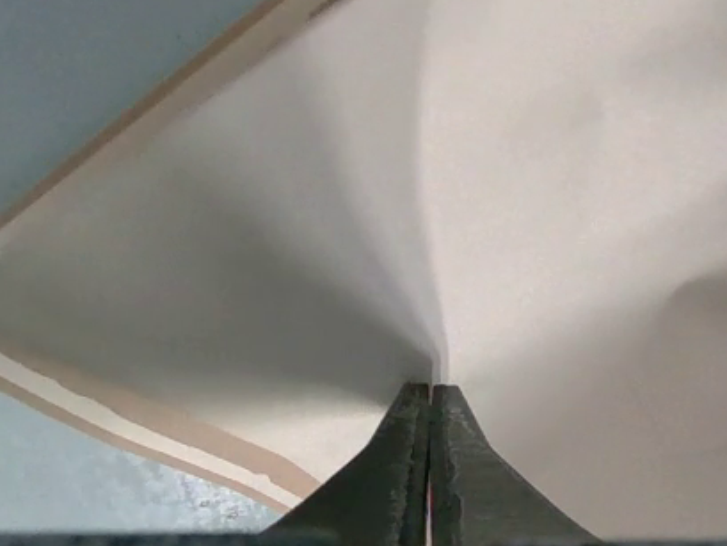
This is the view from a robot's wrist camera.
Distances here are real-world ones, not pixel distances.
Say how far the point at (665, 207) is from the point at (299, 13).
84 mm
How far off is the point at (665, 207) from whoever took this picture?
143 mm
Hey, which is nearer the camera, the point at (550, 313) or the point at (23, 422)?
the point at (23, 422)
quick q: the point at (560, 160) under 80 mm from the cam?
no
